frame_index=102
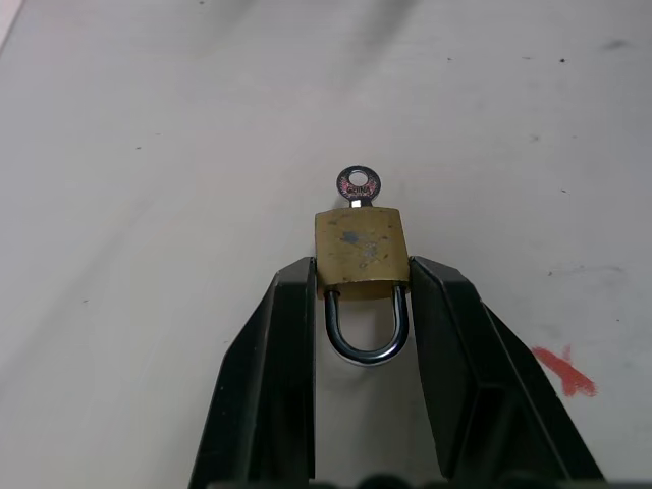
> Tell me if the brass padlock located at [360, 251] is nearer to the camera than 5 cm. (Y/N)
N
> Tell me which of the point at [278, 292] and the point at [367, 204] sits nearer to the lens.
The point at [278, 292]
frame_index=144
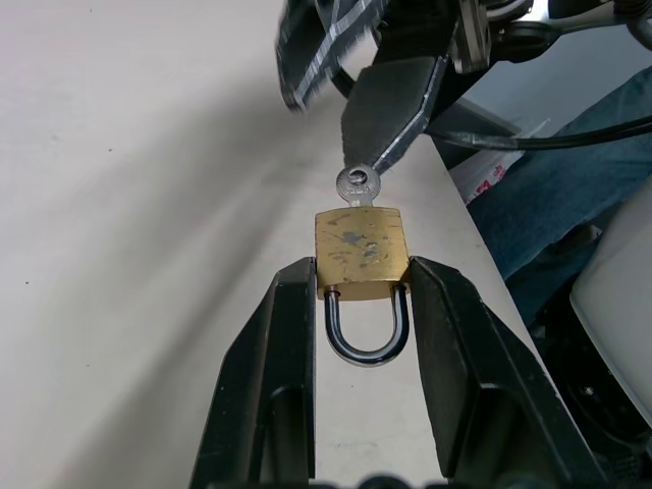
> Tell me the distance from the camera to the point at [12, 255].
16.3 cm
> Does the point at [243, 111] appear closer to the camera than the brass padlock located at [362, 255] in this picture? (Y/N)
N
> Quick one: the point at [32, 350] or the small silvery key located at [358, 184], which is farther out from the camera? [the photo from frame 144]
The point at [32, 350]
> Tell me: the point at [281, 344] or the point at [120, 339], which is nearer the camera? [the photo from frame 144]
The point at [281, 344]
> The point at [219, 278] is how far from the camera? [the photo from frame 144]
20.0 cm
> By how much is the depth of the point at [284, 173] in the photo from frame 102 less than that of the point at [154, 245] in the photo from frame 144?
6.4 cm
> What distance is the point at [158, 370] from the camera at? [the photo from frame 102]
10.6 cm
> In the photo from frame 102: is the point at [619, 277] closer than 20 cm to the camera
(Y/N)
Y
